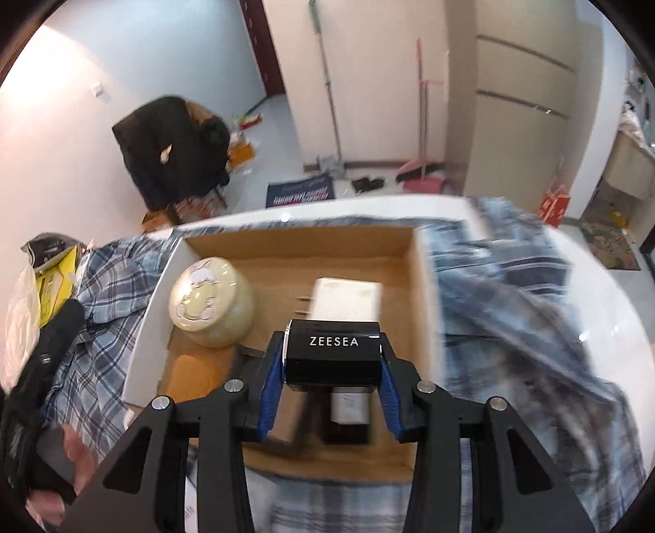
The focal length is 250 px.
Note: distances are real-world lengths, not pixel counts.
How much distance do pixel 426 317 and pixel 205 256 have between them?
235mm

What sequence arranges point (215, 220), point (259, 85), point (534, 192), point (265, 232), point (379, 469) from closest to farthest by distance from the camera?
point (379, 469) < point (265, 232) < point (215, 220) < point (534, 192) < point (259, 85)

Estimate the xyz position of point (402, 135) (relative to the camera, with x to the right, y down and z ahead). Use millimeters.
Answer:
(457, -830, 1296)

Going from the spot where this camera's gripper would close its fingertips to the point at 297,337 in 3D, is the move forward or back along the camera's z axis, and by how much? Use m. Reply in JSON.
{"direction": "back", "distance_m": 0.020}

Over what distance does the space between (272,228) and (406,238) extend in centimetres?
11.7

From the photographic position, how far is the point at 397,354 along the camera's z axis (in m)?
0.179

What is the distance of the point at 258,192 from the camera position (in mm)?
1656

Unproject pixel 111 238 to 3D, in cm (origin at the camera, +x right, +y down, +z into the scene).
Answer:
(-151.4, -24.7, 128.1)

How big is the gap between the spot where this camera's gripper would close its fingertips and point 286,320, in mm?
88

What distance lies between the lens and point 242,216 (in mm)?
313

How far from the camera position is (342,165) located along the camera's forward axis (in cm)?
152.2

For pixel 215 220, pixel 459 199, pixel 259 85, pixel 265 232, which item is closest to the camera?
pixel 265 232

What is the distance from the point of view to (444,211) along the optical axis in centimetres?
26.5

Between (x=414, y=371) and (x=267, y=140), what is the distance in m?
2.612

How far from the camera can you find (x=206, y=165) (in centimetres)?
117.8

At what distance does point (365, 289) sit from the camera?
0.626 feet

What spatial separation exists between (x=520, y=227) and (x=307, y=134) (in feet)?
4.988

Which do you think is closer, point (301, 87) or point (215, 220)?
point (215, 220)

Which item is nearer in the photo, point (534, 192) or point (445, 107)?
point (534, 192)

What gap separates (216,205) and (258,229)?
161.5cm

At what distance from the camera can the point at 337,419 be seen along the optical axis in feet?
0.476

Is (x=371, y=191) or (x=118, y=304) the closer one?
(x=118, y=304)

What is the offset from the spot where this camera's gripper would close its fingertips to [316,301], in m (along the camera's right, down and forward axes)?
(-0.009, -0.016, 0.063)

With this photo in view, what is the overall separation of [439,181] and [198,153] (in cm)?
136.7

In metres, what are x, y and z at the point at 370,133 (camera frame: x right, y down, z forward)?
(0.264, -0.845, 1.330)

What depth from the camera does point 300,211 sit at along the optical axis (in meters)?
0.298

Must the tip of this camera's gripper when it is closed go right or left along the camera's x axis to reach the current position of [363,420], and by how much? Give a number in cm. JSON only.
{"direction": "right", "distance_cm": 2.3}
